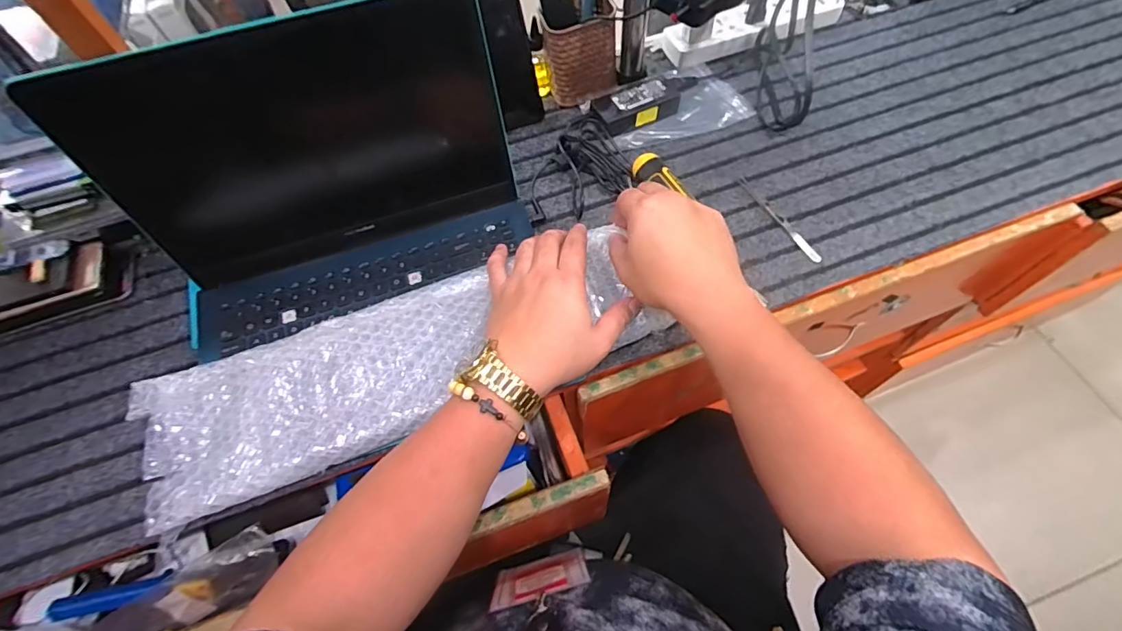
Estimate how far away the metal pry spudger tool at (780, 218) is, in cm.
57.3
